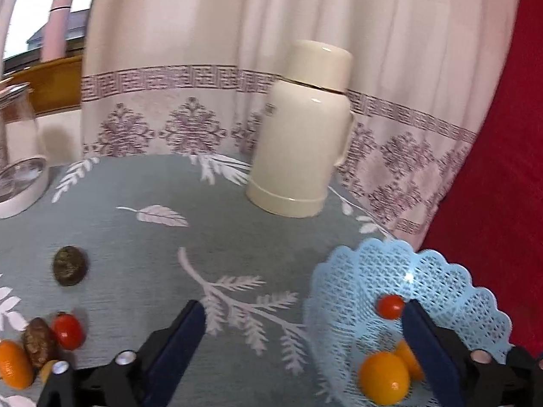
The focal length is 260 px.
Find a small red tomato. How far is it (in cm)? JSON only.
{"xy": [390, 306], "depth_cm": 24.3}
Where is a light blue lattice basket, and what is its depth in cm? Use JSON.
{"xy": [454, 294], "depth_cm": 25.7}
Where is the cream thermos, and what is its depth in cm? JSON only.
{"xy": [304, 131], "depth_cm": 32.0}
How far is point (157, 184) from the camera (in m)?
0.360
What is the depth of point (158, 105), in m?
0.433
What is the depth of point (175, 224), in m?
0.296
